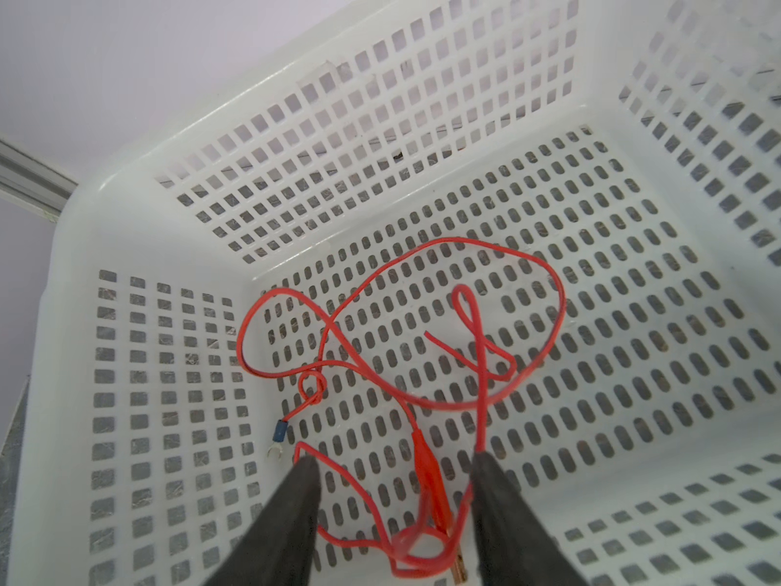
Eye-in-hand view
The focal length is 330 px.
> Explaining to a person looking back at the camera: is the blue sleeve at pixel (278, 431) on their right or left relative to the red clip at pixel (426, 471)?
right
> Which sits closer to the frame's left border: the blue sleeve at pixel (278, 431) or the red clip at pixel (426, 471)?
the blue sleeve
